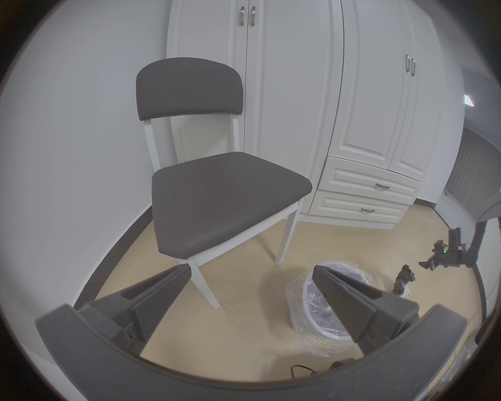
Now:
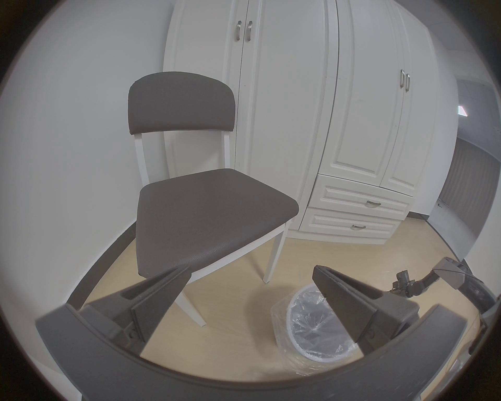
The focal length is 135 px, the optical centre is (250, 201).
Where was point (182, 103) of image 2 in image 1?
[191, 87]
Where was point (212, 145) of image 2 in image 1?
[220, 129]
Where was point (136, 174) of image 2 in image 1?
[145, 164]
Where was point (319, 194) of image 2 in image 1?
[329, 176]
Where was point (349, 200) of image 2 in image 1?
[358, 183]
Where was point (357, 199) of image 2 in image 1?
[366, 181]
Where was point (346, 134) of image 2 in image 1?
[355, 116]
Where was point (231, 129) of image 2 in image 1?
[239, 112]
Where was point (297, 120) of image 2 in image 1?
[305, 102]
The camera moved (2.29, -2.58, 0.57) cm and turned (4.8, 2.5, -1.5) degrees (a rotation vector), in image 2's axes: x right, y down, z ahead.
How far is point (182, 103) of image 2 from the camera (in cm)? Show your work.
Match in image 1: (191, 87)
Lens distortion: too large to triangulate
Depth ≈ 35.3 cm
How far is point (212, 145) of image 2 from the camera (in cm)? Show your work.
Match in image 1: (220, 129)
Lens distortion: too large to triangulate
Depth ≈ 59.7 cm
